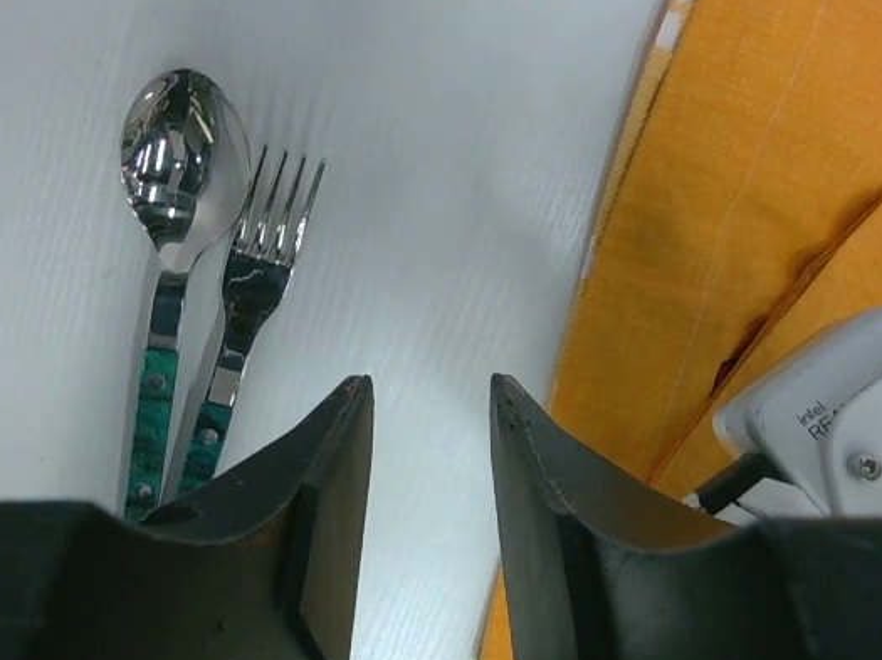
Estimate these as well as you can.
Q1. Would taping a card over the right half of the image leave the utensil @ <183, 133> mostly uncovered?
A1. yes

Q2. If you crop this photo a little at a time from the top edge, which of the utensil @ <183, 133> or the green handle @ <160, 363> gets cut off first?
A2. the utensil

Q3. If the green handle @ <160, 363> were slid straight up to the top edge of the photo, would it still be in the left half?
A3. yes

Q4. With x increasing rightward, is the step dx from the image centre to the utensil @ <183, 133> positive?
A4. no

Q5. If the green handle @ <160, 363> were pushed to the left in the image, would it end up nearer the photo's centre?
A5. no

